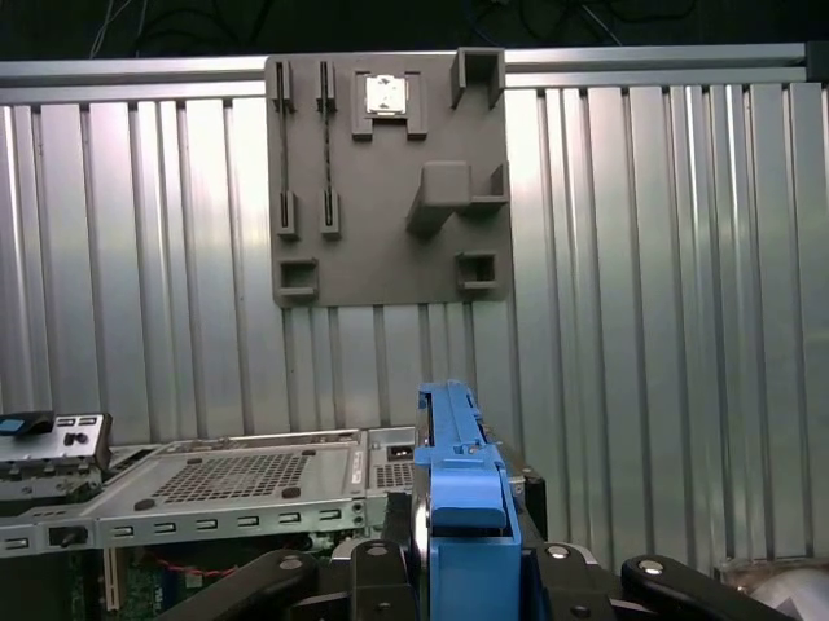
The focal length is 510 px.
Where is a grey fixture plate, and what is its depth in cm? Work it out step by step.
Location: (355, 258)
Opposite edges: (385, 55), (393, 303)
Size in the image = sqrt((393 - 385)**2 + (303 - 55)**2) = 248 px
True size ~ 21.3 cm
Depth = focal length * true size / size in the image = 510 * 21.3 / 248 = 43.8 cm
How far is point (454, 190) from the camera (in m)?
0.309
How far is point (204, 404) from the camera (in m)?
0.442
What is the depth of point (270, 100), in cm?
43.6
